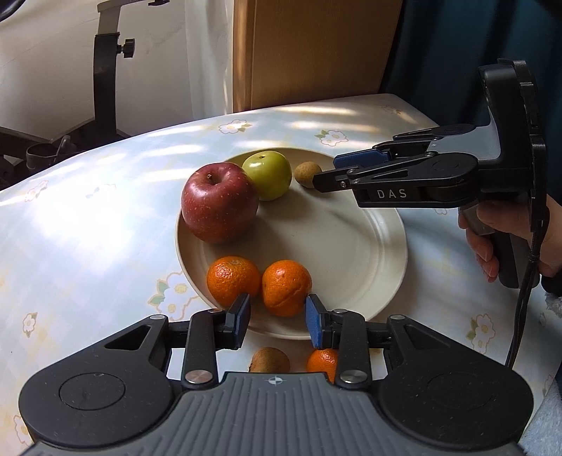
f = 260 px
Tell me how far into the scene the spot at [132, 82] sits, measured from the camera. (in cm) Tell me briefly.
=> The spot at [132, 82] is at a depth of 71.7 centimetres.
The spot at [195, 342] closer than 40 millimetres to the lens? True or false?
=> False.
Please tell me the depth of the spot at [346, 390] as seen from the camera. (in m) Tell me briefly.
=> The distance from the camera to the spot at [346, 390] is 0.056 metres.
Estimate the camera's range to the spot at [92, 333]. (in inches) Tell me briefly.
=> Seen from the camera, the spot at [92, 333] lies at a depth of 6.6 inches.
